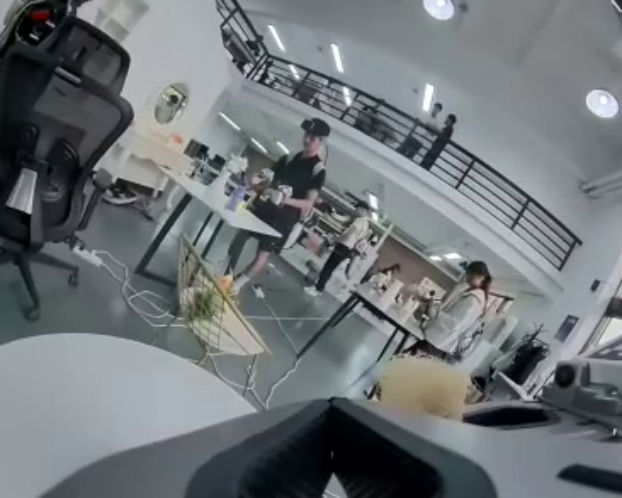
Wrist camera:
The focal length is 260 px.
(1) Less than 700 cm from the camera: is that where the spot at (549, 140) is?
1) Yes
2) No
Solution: 1
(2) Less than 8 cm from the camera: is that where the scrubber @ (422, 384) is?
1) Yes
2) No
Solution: 2
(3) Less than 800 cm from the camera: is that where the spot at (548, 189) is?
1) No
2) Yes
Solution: 2
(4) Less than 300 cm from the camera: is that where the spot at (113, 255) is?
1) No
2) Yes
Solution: 2
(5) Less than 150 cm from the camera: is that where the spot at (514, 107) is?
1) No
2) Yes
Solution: 1
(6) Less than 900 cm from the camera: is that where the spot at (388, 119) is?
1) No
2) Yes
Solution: 2
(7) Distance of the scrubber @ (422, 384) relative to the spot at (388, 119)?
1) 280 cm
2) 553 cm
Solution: 2
